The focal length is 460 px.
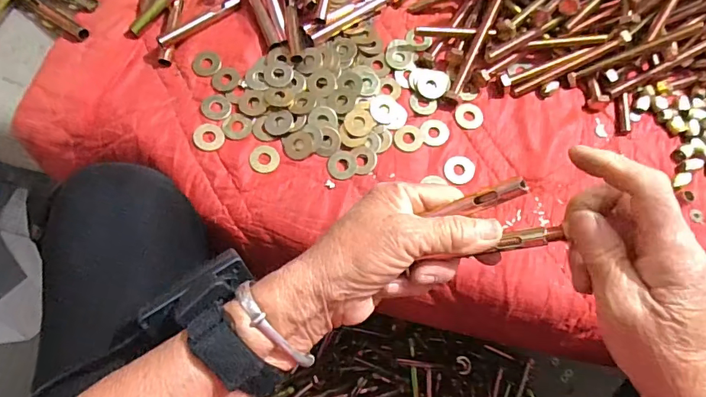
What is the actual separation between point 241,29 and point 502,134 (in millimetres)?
253

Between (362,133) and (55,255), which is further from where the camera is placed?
(362,133)

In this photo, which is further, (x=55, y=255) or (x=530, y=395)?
(x=530, y=395)

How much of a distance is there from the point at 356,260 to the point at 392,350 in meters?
0.466

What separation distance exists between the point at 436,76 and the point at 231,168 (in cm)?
19.6

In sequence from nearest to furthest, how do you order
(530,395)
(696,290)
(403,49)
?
1. (696,290)
2. (403,49)
3. (530,395)

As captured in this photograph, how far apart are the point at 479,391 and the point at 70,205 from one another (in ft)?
2.081

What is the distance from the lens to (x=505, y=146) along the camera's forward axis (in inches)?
15.65

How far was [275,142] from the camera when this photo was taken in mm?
390

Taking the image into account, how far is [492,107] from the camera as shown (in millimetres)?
411

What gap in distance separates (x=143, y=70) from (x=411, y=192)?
0.280 meters

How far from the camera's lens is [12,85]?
417 mm

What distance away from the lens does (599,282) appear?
24.7 centimetres

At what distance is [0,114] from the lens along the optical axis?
1.350 feet

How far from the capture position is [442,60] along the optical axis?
0.421m

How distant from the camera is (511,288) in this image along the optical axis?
1.187 feet

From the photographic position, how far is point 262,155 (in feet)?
1.263

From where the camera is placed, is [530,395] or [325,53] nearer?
[325,53]

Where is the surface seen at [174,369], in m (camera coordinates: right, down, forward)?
(-0.095, 0.091, 0.244)

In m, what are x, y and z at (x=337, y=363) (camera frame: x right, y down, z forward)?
(-0.022, 0.239, 0.667)

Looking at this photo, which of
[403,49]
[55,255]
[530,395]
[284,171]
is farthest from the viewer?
[530,395]

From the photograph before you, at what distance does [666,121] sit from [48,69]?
554mm

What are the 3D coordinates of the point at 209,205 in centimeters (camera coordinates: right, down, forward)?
(-11.7, 0.6, 37.4)
